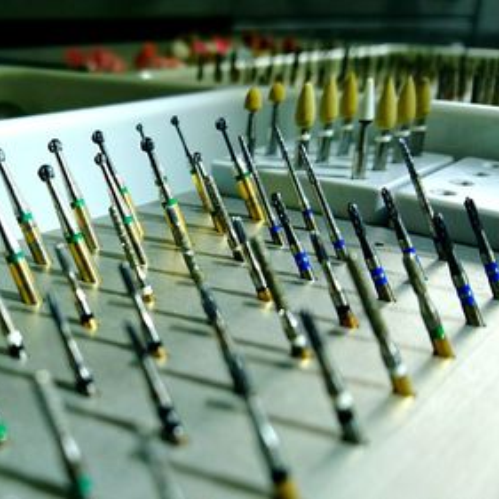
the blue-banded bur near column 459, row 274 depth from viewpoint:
14.8 cm.
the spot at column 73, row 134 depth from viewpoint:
18.6 cm.
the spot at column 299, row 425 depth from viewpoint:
12.4 cm.
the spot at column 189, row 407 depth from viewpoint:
12.7 cm.
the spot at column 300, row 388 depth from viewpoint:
13.0 cm.
